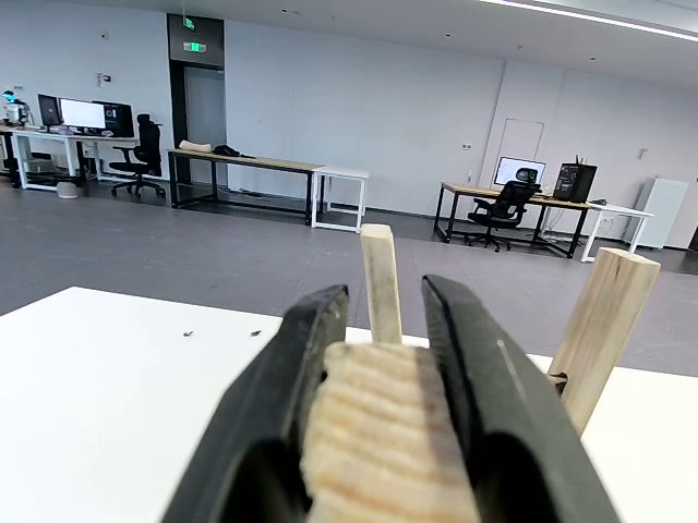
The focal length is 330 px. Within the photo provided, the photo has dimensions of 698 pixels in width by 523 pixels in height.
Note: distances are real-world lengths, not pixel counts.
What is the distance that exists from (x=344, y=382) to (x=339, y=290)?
0.028 m

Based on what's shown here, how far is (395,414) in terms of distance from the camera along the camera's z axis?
0.068m

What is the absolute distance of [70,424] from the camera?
28.3cm

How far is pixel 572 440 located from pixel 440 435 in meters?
0.022

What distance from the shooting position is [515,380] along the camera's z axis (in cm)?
6.0

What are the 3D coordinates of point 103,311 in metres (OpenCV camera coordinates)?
(-0.339, 0.041, 0.440)

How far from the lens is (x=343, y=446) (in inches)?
2.49

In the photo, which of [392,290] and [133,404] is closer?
[392,290]

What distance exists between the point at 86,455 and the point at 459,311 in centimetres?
33.1

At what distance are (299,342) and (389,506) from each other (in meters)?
0.034

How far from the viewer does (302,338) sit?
7.0cm

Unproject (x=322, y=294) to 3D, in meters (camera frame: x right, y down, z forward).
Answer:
(-0.009, 0.004, 0.087)

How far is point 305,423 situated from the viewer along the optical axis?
64 mm

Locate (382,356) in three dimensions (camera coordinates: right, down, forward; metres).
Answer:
(0.006, 0.018, 0.077)

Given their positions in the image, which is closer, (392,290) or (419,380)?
(419,380)

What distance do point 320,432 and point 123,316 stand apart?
1.556 feet

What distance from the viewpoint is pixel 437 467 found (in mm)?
61

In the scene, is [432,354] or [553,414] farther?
[432,354]

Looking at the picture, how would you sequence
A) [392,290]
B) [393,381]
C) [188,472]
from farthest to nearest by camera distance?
[392,290] → [393,381] → [188,472]

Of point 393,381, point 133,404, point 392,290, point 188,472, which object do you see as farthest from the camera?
point 133,404

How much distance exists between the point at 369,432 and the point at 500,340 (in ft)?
0.106

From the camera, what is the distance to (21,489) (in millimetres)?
230

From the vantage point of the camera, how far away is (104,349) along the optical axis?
373 millimetres
